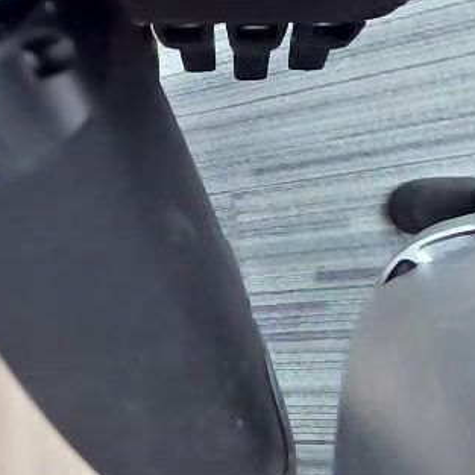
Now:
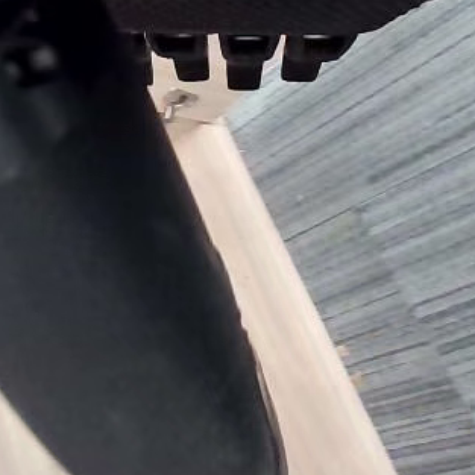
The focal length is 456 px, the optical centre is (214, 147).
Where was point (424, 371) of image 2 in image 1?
hidden
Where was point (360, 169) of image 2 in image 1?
[249, 157]
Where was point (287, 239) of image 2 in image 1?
hidden
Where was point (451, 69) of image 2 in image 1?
[360, 95]
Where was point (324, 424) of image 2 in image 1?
hidden
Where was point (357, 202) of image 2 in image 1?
[237, 188]
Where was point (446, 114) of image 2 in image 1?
[341, 134]
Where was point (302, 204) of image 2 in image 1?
hidden
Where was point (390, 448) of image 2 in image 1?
hidden
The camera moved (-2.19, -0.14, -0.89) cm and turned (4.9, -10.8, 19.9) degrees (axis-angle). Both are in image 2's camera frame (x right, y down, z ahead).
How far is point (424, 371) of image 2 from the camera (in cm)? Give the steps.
Same point in image 1: hidden, so can't triangulate
Depth by eye ~ 56.2 cm
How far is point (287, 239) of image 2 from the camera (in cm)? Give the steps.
Same point in image 1: hidden, so can't triangulate
Depth by eye ~ 66.1 cm
